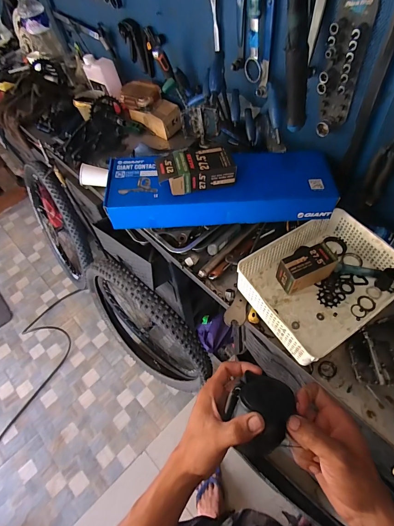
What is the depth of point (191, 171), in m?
0.622
